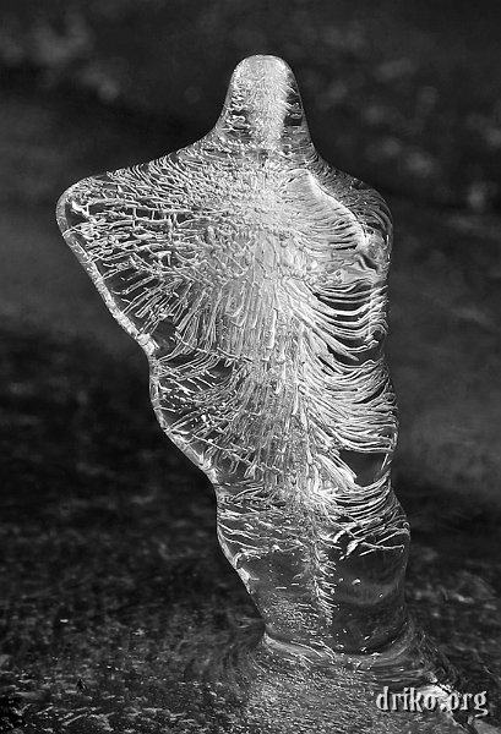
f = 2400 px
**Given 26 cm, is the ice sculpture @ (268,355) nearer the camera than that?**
Nope

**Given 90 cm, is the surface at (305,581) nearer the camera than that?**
Yep

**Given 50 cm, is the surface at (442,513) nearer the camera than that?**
Nope

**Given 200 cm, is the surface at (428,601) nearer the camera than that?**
Yep

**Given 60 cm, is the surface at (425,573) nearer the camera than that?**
Nope

